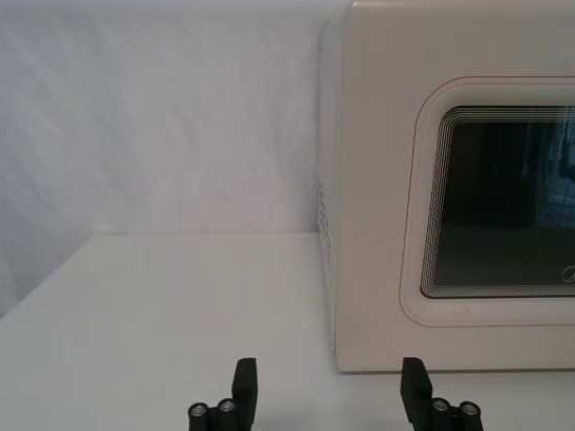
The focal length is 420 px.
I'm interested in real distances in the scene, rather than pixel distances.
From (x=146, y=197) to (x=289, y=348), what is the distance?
11.89 inches

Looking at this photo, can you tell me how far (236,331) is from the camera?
15.62 inches

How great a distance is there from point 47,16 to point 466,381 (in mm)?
560

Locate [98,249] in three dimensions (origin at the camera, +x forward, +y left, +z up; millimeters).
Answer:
(536, 237, -44)

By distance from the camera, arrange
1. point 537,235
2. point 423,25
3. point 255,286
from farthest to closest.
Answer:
point 255,286
point 537,235
point 423,25

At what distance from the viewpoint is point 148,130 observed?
1.740 ft

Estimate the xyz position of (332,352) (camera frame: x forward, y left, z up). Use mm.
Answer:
(368, -40, -122)

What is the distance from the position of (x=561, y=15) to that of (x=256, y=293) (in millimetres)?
353

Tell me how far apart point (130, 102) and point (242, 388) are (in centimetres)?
43.6

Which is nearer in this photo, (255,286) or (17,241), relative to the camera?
(255,286)

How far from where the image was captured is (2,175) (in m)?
0.55

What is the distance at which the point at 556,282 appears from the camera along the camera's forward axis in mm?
278

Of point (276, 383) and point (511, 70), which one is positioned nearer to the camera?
point (511, 70)

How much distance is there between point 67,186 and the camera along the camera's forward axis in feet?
1.82

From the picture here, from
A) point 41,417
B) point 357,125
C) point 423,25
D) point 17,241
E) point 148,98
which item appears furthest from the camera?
point 17,241

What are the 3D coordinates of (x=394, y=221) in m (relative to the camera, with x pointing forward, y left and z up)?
(0.262, -0.068, -0.004)

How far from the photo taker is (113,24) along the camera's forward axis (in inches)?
19.07

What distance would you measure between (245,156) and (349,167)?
1.031 feet

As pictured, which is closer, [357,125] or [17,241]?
[357,125]

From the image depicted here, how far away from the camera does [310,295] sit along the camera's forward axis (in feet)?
1.48

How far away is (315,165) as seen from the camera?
1.810 feet

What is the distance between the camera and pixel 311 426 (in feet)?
0.98

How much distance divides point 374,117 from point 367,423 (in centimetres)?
21.7
